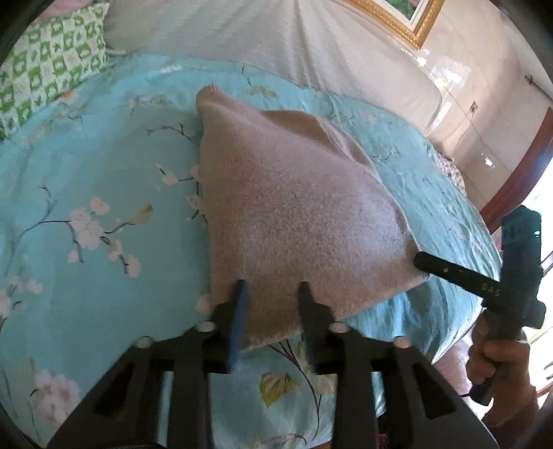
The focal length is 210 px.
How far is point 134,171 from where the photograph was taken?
0.621ft

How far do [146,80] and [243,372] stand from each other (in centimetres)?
50.9

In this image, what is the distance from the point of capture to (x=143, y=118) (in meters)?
0.244

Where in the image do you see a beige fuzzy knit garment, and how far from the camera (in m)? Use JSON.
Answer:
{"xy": [294, 207], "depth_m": 0.168}

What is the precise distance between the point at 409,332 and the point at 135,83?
24.14 inches

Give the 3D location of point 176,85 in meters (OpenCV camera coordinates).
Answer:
(-0.196, -0.294, 0.326)

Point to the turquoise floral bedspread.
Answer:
[86, 172]

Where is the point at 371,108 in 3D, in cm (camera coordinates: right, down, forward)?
(36.9, -46.2, 65.1)

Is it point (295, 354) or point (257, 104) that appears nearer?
point (295, 354)

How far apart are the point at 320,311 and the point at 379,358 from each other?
0.123 ft

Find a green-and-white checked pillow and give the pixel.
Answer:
(52,69)

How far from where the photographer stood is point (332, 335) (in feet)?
0.244

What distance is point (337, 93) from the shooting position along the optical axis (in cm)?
61.6

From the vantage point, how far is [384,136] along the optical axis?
562 millimetres

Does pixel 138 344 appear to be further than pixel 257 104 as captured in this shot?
No

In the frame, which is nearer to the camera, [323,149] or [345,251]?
[345,251]

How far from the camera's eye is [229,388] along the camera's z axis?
0.113 meters

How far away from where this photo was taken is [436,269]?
17.4 cm

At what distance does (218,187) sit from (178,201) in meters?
0.050

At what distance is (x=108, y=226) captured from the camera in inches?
5.72
